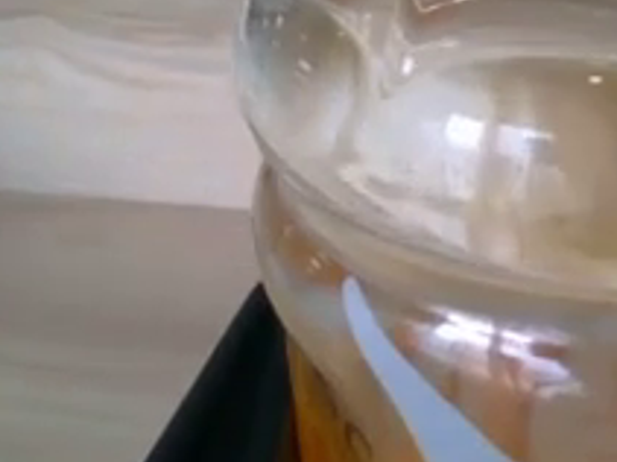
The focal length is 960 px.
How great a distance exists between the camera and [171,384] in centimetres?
38.4

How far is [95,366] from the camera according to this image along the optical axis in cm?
40.3

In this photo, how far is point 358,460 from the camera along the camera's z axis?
0.087 m

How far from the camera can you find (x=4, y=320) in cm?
45.1

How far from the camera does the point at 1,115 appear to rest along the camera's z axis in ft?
1.768

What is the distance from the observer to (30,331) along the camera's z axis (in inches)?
17.30

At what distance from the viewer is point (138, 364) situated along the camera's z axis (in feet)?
1.312
